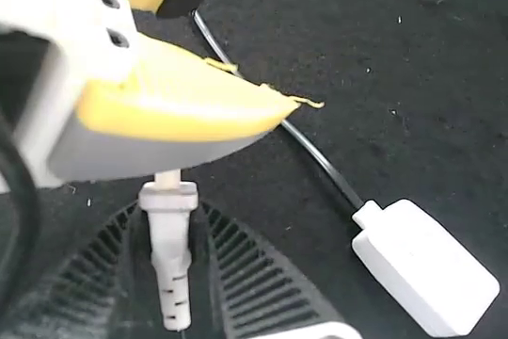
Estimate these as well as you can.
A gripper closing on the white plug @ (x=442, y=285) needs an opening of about 3.3 cm.
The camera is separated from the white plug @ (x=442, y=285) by 15.9 cm.
